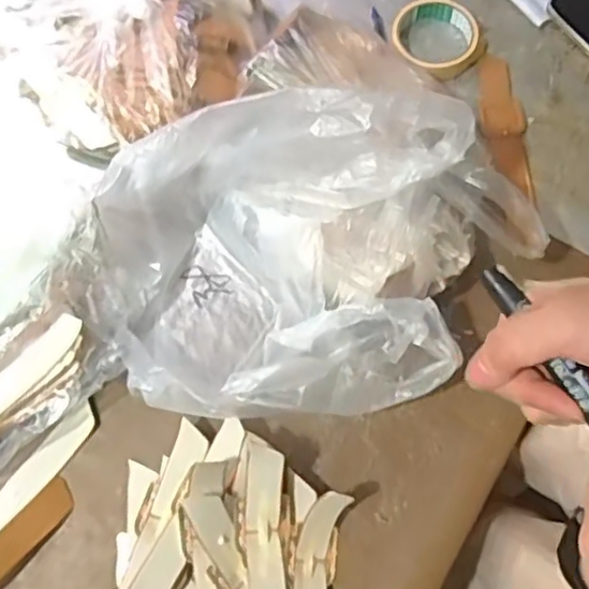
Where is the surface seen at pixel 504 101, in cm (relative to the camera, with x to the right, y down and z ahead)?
(22.4, -20.5, 70.3)

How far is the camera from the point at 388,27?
2.399 feet

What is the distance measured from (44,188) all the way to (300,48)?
0.315 m

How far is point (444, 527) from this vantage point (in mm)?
606

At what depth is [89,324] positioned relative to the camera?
23.56 inches

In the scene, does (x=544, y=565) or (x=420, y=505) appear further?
(x=420, y=505)

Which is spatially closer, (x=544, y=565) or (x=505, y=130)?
(x=544, y=565)

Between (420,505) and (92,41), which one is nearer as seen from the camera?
(420,505)

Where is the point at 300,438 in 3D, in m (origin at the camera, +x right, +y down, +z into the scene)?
(0.006, 0.131, 0.633)

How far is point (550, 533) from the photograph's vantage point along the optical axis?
575 mm

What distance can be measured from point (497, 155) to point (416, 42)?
16.5 cm

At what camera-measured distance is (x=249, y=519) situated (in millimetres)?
589

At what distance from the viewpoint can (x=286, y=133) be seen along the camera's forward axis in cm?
59.3

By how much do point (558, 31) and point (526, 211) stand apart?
0.264m

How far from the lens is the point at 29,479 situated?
2.056ft

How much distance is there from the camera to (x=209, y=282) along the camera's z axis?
2.198 ft

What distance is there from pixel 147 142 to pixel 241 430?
0.270m

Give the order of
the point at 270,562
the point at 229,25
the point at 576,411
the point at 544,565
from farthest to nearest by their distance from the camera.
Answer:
the point at 229,25 → the point at 270,562 → the point at 544,565 → the point at 576,411

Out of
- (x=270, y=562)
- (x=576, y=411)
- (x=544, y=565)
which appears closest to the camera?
(x=576, y=411)

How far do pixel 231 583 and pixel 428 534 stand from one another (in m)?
0.173

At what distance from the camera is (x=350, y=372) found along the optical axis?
57.4 cm

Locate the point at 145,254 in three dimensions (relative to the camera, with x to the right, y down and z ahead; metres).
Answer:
(-0.143, -0.039, 0.658)

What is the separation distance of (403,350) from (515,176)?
24.0 cm
